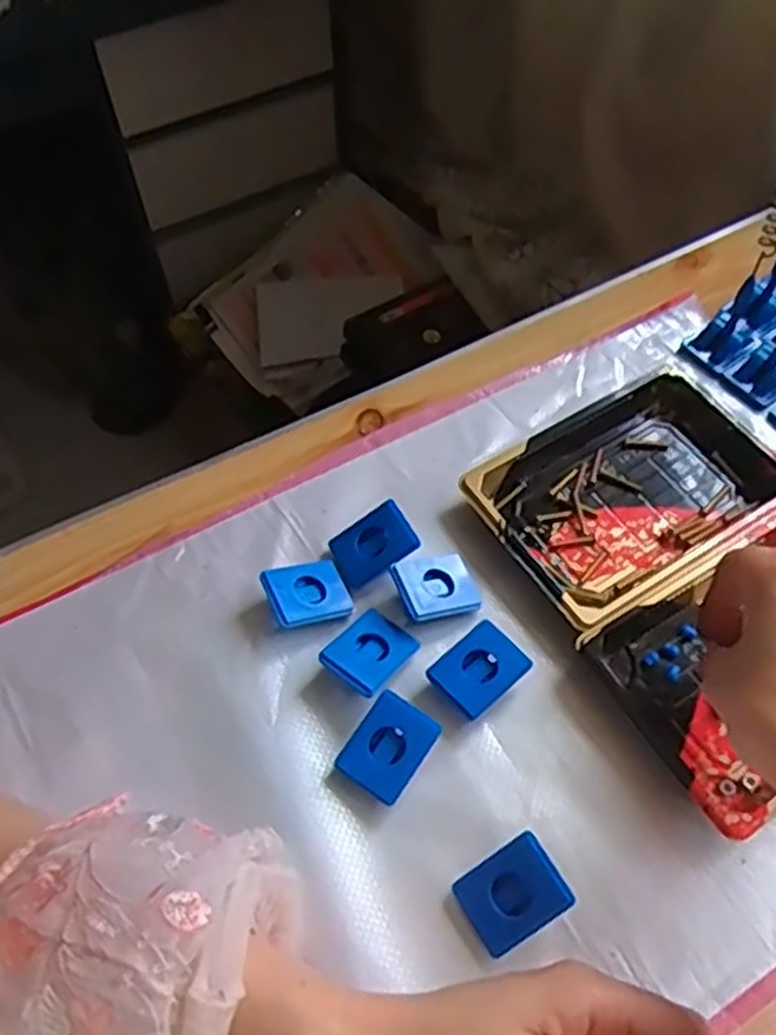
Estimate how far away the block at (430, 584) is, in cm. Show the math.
Endpoints: (399, 595), (473, 580)
Physical span: about 4.0 cm
Apparent span = sqrt((473 - 399)^2 + (595 - 580)^2) = 76 px
Focal length: about 820 px
Distance = focal length * physical span / apparent span = 820 * 4.0 / 76 = 43.2 cm
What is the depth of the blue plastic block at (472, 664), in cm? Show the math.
Endpoints: (511, 639), (449, 700)
Physical span: about 4.3 cm
Apparent span = sqrt((511 - 449)^2 + (700 - 639)^2) = 87 px
Distance = focal length * physical span / apparent span = 820 * 4.3 / 87 = 40.5 cm
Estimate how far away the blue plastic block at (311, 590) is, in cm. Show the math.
Endpoints: (268, 602), (346, 587)
Physical span: about 4.1 cm
Apparent span = sqrt((346 - 268)^2 + (602 - 587)^2) = 79 px
Distance = focal length * physical span / apparent span = 820 * 4.1 / 79 = 42.6 cm
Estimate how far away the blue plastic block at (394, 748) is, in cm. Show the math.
Endpoints: (416, 707), (360, 787)
Physical span: about 4.6 cm
Apparent span = sqrt((416 - 360)^2 + (787 - 707)^2) = 98 px
Distance = focal length * physical span / apparent span = 820 * 4.6 / 98 = 38.5 cm
